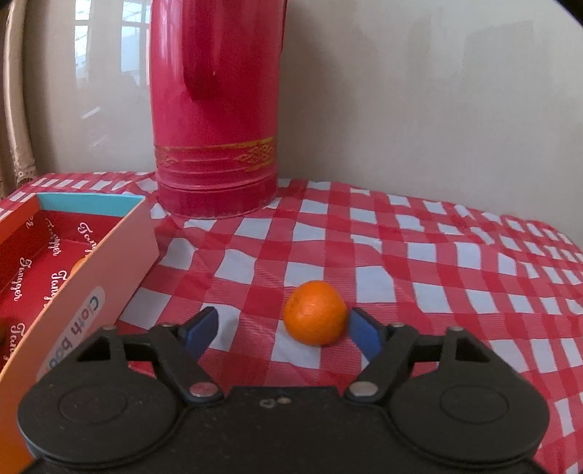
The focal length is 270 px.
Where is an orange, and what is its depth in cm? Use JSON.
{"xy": [314, 311], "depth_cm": 14.1}
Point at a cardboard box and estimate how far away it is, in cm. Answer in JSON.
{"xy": [75, 254], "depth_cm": 20.6}
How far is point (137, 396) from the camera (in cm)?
4.9
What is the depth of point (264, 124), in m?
0.253
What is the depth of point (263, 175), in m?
0.281
